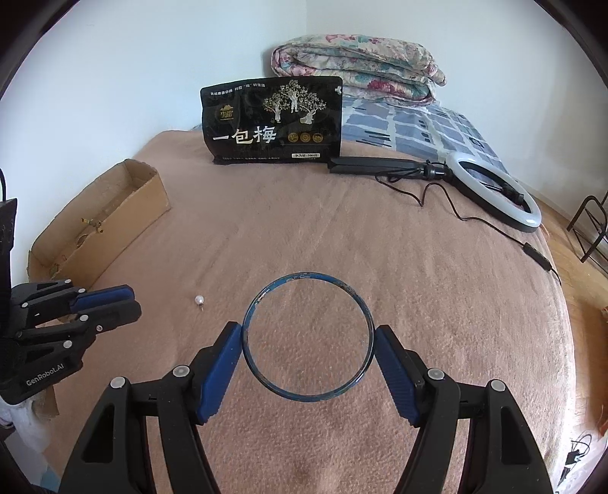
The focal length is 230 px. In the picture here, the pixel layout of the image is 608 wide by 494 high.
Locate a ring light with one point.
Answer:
[494, 190]

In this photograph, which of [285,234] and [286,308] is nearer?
[286,308]

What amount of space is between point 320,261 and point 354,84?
3.059 feet

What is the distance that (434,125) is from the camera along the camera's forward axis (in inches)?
24.92

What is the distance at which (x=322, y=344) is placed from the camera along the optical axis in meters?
0.18

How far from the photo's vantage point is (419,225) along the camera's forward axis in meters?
0.28

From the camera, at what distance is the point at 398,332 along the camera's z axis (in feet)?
0.62

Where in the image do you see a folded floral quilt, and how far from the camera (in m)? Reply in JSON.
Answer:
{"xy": [353, 65], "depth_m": 0.691}

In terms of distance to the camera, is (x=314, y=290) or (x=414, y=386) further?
(x=314, y=290)

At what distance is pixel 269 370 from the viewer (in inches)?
6.73

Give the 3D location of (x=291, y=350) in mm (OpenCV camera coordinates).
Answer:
(-11, 70, 182)

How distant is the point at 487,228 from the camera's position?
0.28 meters

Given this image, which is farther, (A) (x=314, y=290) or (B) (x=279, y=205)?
(B) (x=279, y=205)

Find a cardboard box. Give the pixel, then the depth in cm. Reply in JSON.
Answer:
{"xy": [125, 228], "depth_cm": 24.1}

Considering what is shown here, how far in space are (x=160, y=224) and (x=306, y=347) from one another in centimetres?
26.0

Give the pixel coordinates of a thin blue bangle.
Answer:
(304, 276)

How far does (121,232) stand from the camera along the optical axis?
235 mm

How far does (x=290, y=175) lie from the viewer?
13.60 inches

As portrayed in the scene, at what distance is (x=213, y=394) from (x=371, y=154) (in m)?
0.43

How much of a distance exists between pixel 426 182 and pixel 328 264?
25.5 centimetres

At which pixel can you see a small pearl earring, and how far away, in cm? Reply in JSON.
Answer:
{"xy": [198, 300], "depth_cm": 20.7}

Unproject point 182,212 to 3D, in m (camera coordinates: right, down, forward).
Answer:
(-0.175, -0.073, 0.295)
